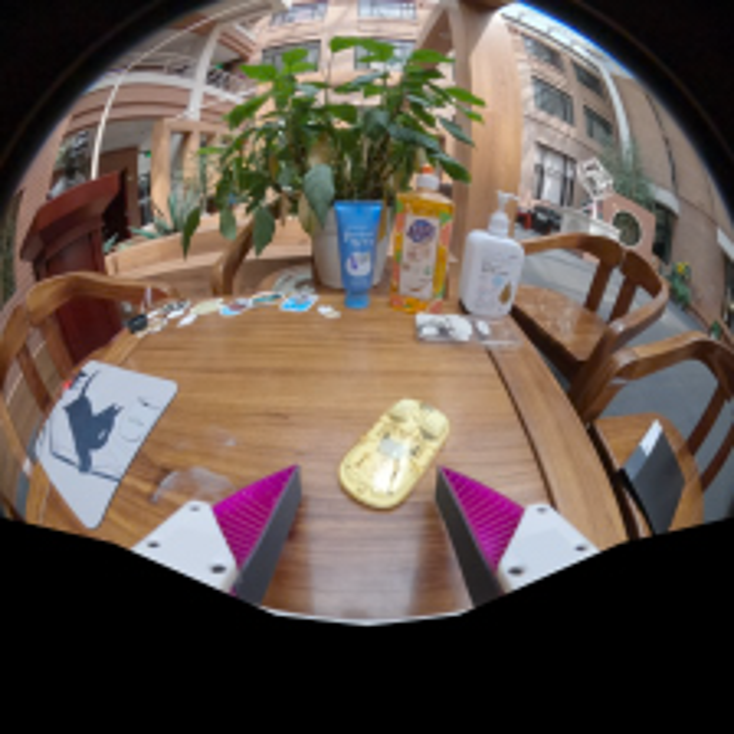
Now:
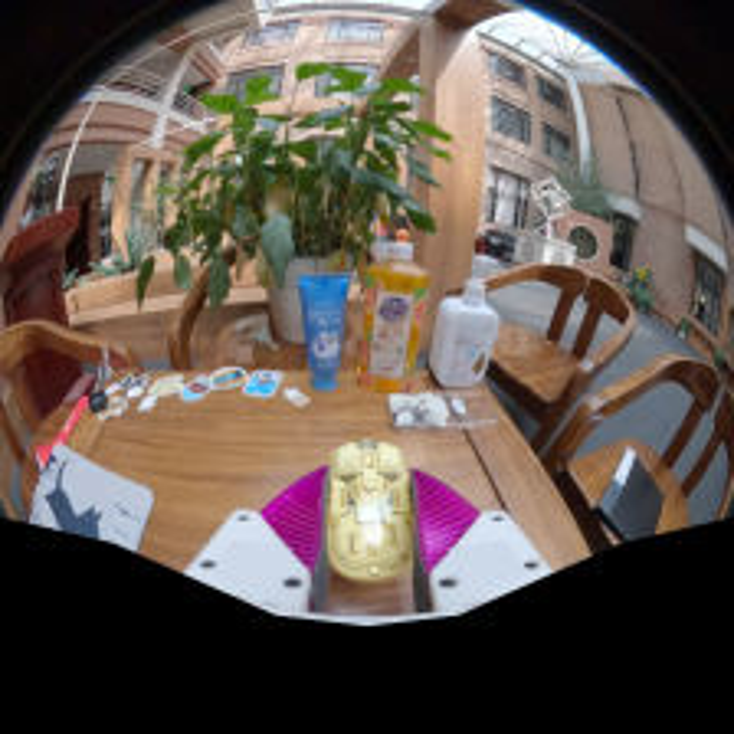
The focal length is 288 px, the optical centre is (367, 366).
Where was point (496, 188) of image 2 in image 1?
[542, 165]
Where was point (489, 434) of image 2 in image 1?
[512, 356]
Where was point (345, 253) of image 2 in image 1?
[385, 203]
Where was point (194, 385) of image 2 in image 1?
[234, 304]
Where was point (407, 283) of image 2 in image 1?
[434, 209]
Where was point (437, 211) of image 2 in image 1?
[479, 175]
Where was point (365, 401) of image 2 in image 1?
[393, 319]
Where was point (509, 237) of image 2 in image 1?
[555, 214]
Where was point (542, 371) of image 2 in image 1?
[577, 334]
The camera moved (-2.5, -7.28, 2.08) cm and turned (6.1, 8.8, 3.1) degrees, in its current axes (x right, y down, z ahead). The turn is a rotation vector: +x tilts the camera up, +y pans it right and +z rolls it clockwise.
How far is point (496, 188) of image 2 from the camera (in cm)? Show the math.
Match in image 1: (542, 165)
Lens distortion: too large to triangulate
Estimated depth ≈ 524.5 cm
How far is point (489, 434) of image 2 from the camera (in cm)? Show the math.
Match in image 1: (512, 356)
Lens distortion: too large to triangulate
Estimated depth ≈ 34.3 cm
